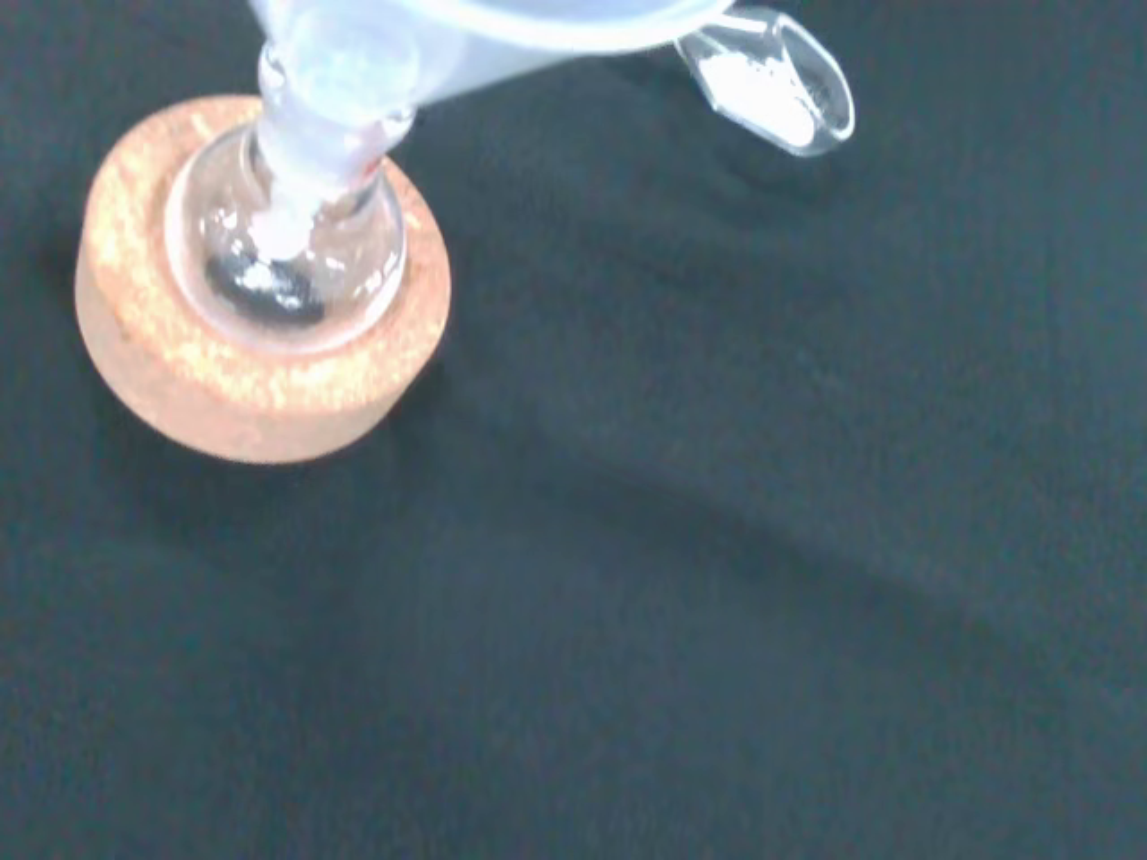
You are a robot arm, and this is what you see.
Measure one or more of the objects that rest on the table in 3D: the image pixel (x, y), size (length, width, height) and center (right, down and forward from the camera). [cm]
1. round cork ring: [208, 393]; [7.5, 7.2, 3.3]; [-7.1, -3.0, 24.9] cm

